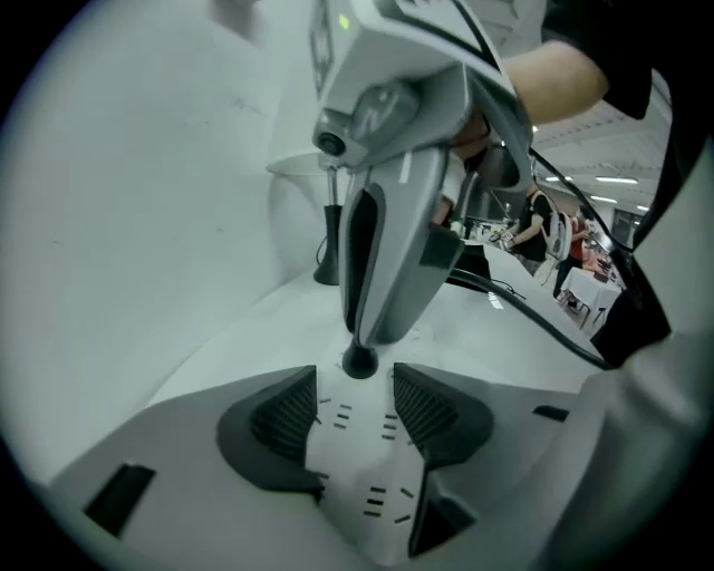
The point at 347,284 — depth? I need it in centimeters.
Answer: 12.5cm.
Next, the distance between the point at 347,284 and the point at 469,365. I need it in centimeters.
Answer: 14.4cm.
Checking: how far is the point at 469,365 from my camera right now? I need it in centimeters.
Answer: 14.0cm.
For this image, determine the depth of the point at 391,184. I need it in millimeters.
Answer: 82mm.
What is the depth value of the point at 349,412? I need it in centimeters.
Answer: 7.4cm.
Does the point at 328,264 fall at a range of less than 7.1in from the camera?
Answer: No.
